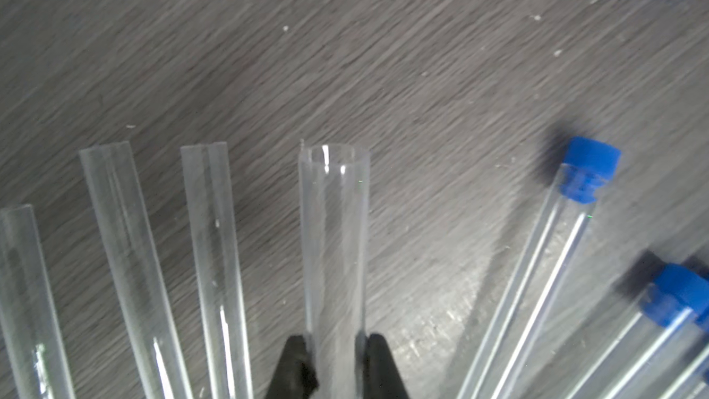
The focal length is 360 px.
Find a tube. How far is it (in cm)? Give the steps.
Location: (9, 238)
Opposite edges: (9, 356), (62, 343)
Apparent span = √((62 − 9)² + (356 − 343)²) = 55 px
Physical span ≈ 2.1 cm
Distance from the camera = focal length × physical span ÷ apparent span = 360 × 2.1 ÷ 55 = 13.7 cm
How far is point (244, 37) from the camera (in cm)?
12.9
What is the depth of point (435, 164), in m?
0.134
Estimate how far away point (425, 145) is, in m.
0.133
